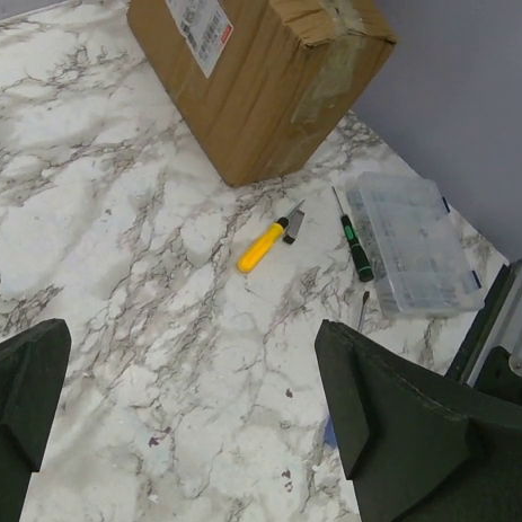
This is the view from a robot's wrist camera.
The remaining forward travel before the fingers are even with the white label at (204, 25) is 44.2 cm.
